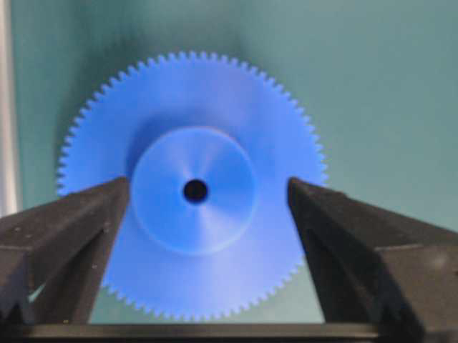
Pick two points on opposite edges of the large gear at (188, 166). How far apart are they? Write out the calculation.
Physical span ~ 10.4 cm
Edge pixels: (137, 65), (257, 302)
Apparent span = sqrt((257 - 137)**2 + (302 - 65)**2) = 266 px
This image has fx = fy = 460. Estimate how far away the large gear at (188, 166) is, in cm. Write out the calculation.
Distance = focal length * physical span / apparent span = 460 * 10.4 / 266 = 18.0 cm
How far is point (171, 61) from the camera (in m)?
0.17
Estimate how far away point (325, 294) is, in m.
0.13
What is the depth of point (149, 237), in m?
0.18
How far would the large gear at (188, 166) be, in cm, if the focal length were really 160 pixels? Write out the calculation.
Distance = focal length * physical span / apparent span = 160 * 10.4 / 266 = 6.3 cm
